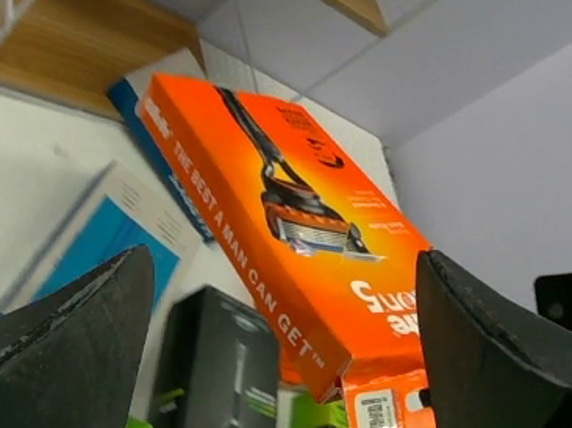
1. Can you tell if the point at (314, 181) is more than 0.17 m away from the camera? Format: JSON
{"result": true}
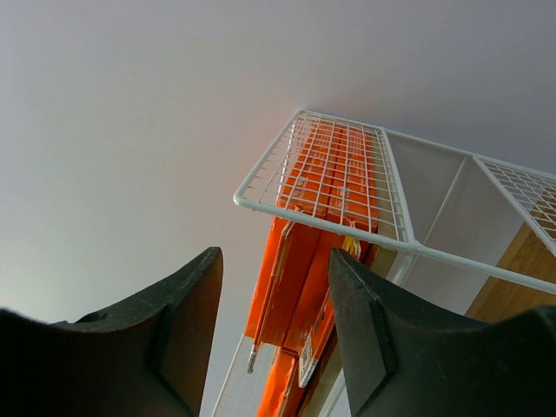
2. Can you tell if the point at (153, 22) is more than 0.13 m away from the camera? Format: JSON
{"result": true}
